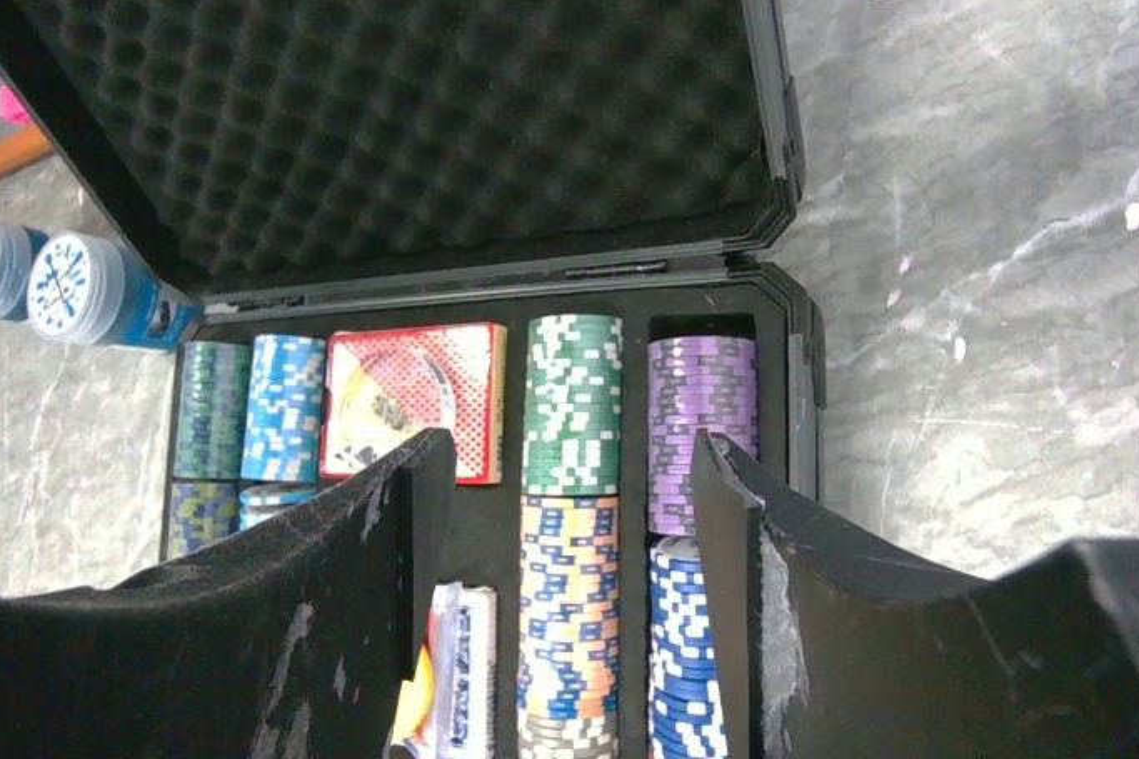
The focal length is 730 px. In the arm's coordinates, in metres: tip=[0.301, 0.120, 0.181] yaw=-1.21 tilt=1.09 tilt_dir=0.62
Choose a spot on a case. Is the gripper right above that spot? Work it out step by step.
Case: pixel (382, 142)
Spot straight below the gripper: (773, 456)
Offset right in the picture ≈ -0.139 m
Offset up in the picture ≈ 0.131 m
Picture right, in the arm's axes = (cos(yaw), sin(yaw)) = (cos(-1.21), sin(-1.21)) = (0.353, -0.936)
Picture up, in the arm's axes = (-sin(yaw), cos(yaw)) = (0.936, 0.353)
Move = offset right · picture right + offset up · picture up = -0.139 · (0.353, -0.936) + 0.131 · (0.936, 0.353) = (0.074, 0.176) m
New position = tip + move = (0.301, 0.120) + (0.074, 0.176) = (0.375, 0.296) m
Distance to move = √(0.074² + 0.176²) = 0.191 m
Lined up (within 0.02 m)? 0.191 ≥ 0.02, so no
